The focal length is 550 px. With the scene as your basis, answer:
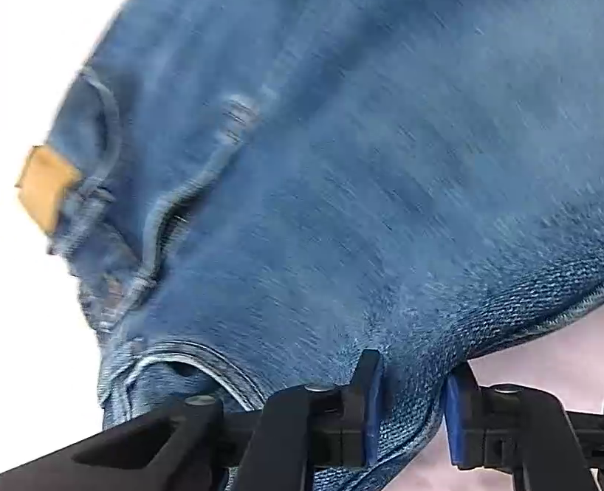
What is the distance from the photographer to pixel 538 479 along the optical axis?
6.5cm

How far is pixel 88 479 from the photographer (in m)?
0.068

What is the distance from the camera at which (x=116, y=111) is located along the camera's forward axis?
10.82 inches

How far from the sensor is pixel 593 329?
0.574 feet

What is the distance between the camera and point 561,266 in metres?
0.141

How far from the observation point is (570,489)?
0.201 feet
